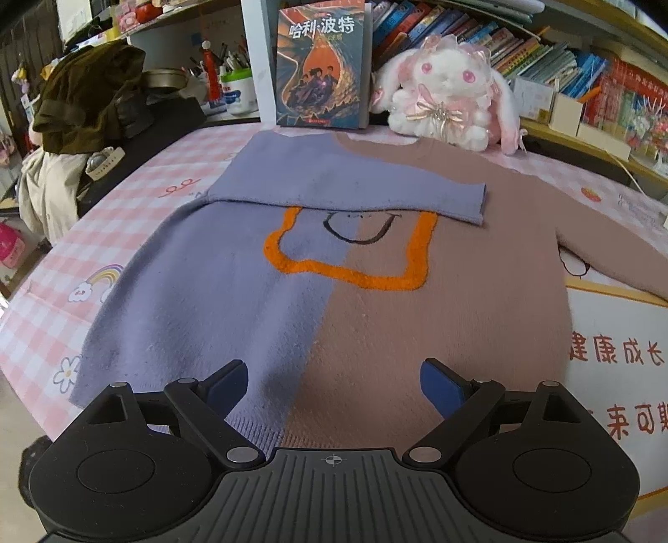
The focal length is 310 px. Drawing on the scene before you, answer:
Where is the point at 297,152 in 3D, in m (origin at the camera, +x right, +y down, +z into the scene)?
(-0.048, -0.173, 0.368)

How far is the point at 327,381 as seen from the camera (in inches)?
6.82

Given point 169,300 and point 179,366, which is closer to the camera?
point 179,366

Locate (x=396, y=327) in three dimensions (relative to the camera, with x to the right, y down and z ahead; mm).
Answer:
(39, 25, 196)

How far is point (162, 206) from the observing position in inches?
13.51

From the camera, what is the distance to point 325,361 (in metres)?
0.182

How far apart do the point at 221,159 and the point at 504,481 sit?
1.601 feet

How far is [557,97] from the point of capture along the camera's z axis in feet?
1.206

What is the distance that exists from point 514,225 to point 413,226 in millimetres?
104

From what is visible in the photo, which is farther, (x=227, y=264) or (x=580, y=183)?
(x=580, y=183)

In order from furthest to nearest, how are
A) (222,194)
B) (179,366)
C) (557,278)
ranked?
(222,194)
(557,278)
(179,366)

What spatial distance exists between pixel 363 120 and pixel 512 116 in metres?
0.229

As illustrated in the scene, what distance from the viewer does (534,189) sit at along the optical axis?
0.305m

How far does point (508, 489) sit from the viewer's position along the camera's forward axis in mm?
44

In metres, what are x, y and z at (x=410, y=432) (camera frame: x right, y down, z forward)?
(0.040, 0.076, 0.149)

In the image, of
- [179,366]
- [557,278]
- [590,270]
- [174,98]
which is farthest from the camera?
[174,98]

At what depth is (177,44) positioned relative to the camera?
610 millimetres

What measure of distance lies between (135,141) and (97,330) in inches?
17.00

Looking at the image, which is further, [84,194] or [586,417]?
[84,194]

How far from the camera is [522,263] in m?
0.225

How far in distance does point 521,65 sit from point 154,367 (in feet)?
2.193

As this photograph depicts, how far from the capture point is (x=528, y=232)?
0.823 feet

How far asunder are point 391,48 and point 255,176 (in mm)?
354
